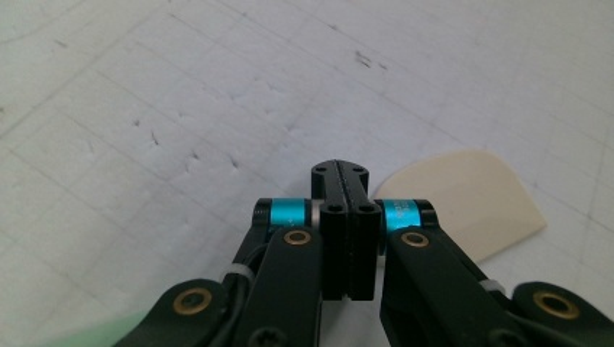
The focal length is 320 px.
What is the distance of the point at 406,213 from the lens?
7.9 cm

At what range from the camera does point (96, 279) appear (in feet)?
0.31

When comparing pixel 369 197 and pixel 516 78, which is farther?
pixel 516 78

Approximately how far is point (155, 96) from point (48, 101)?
3.7 centimetres

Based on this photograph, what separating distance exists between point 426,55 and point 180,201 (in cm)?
12.5

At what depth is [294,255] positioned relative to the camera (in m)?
0.06

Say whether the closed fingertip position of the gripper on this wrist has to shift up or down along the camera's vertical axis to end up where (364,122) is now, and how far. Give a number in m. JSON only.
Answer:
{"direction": "up", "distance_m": 0.029}

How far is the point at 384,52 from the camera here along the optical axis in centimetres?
14.4

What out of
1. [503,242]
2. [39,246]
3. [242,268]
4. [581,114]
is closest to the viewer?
[242,268]

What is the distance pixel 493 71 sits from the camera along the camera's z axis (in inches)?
5.87

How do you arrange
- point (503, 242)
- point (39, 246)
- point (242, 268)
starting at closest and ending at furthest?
point (242, 268) < point (39, 246) < point (503, 242)

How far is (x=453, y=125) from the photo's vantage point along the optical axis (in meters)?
0.14

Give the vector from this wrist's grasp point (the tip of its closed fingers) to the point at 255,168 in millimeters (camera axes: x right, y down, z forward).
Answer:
(-28, -9, 2)

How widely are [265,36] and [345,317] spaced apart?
117 mm

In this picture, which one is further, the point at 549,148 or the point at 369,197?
the point at 549,148

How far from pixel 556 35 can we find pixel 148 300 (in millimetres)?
223

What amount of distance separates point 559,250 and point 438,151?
0.06 metres

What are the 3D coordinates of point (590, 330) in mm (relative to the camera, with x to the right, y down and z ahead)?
(45, 25, 50)

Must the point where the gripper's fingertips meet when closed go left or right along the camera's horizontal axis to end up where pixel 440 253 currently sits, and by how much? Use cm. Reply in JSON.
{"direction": "right", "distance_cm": 1.8}

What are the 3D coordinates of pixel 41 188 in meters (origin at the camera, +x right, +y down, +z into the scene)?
(-0.088, 0.005, 0.103)

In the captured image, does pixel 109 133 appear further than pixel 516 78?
No

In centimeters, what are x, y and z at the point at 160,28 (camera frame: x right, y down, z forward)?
(-6.3, -6.2, 13.3)

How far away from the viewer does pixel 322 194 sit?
0.301 ft

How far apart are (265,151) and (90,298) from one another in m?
0.07

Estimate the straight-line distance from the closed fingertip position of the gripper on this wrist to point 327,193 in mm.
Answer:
31

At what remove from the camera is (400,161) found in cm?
12.5

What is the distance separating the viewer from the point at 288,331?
46 millimetres
